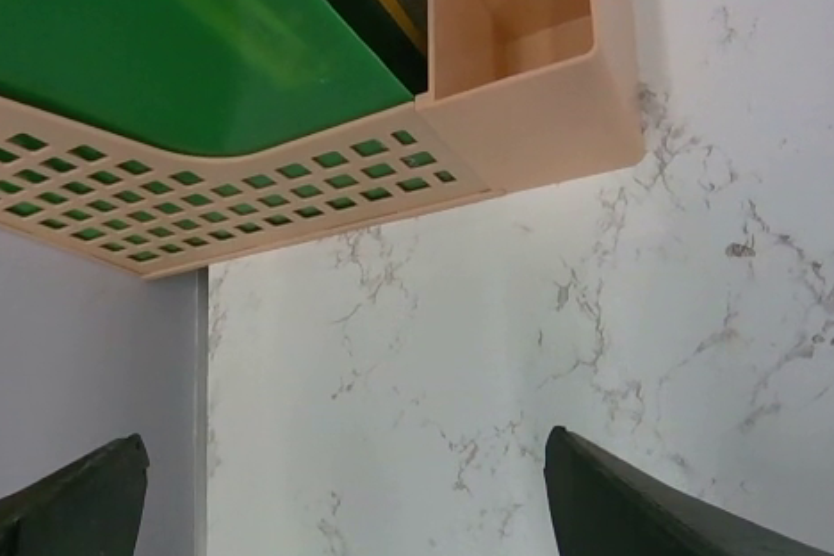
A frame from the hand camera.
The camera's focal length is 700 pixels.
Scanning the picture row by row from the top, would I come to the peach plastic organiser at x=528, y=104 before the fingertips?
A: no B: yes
B
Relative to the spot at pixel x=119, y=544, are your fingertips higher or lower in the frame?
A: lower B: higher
B
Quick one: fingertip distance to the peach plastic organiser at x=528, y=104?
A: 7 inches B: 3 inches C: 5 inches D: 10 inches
A
